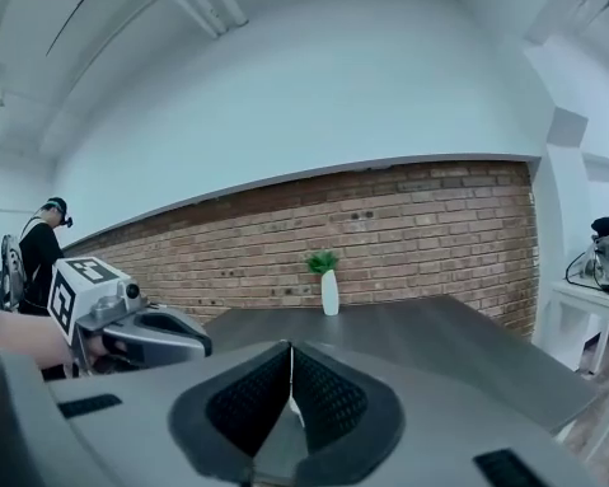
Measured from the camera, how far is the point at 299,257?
1.000 meters

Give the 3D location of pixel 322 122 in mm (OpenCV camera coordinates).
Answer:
(90, -578, 835)

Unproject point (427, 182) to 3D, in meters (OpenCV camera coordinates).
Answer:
(0.626, -0.310, 0.868)

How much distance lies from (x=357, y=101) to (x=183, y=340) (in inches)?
42.77

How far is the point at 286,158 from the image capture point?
86.9 cm

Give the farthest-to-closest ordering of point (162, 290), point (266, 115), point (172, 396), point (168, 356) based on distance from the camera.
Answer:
point (162, 290) → point (266, 115) → point (168, 356) → point (172, 396)

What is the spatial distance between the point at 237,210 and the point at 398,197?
0.877 meters

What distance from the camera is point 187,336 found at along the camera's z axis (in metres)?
0.161

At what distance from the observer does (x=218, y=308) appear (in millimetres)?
1097

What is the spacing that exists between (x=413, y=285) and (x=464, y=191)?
560 mm

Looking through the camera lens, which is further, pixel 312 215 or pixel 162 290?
pixel 162 290

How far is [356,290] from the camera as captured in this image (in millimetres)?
942

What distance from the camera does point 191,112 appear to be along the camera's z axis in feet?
3.229

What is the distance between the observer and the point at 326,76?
82.6 cm

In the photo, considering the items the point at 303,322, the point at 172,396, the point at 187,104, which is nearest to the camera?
the point at 172,396

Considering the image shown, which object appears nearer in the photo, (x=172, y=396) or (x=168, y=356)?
(x=172, y=396)

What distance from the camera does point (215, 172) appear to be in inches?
37.18

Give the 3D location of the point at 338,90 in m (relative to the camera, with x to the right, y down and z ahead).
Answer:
(0.180, -0.765, 0.816)

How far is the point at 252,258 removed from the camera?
41.40 inches

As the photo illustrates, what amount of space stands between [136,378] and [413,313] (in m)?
0.888

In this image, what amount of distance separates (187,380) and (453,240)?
3.698ft

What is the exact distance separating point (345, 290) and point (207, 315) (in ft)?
2.898

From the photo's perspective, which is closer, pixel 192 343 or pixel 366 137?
pixel 192 343
